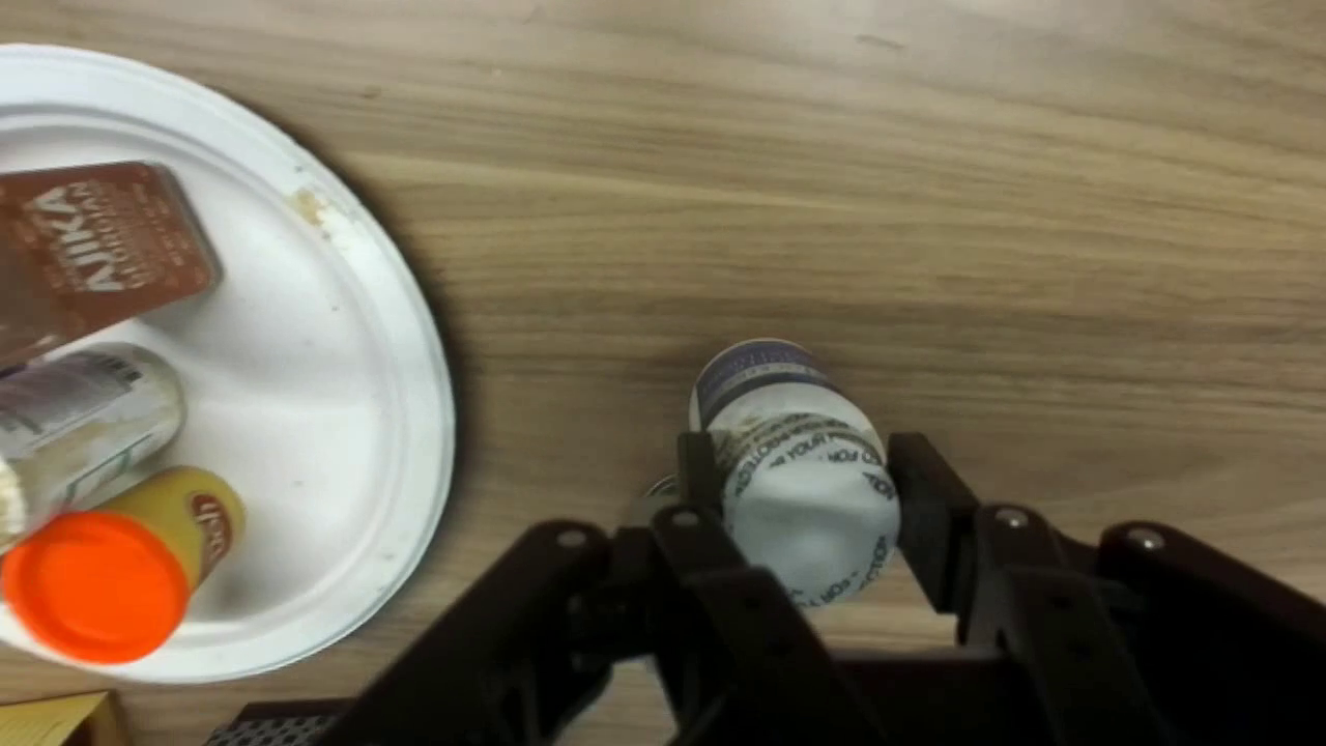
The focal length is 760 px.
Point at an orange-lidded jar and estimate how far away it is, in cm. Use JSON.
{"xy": [104, 573], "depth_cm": 22.9}
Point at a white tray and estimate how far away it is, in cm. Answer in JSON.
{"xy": [301, 350], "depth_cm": 26.1}
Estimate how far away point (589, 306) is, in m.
0.260
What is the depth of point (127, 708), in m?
0.312
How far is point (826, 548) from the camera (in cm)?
16.1
